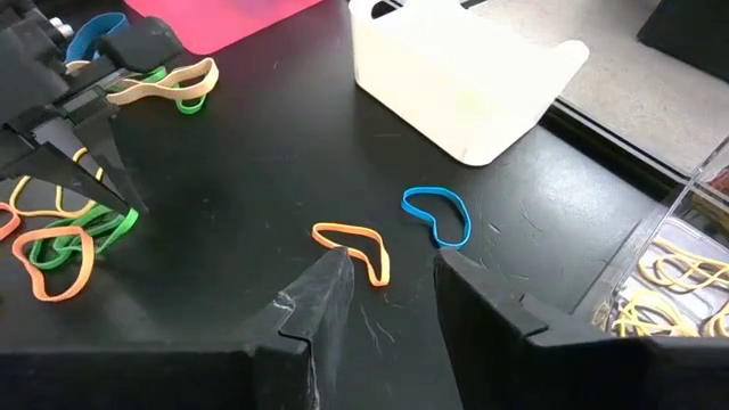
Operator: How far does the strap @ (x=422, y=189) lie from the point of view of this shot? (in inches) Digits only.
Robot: 12.7
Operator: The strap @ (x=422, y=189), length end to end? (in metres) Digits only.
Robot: 0.062
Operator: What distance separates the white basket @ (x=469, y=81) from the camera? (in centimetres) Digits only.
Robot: 28.4
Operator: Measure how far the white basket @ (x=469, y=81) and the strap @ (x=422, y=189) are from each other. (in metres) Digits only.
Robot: 0.095
